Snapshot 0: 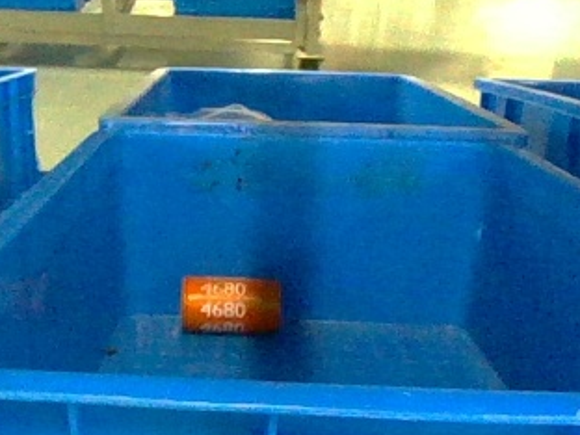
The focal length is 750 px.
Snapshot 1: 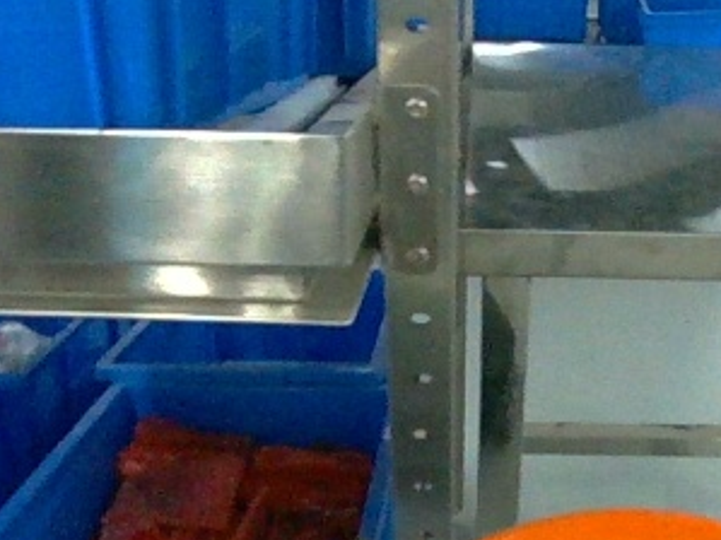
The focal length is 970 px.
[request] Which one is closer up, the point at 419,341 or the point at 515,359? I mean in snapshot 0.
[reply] point at 515,359
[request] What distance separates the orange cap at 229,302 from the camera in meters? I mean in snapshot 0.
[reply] 0.585
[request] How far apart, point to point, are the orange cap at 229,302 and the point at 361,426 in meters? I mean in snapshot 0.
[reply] 0.396
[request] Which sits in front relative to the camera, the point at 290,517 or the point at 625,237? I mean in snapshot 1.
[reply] point at 625,237
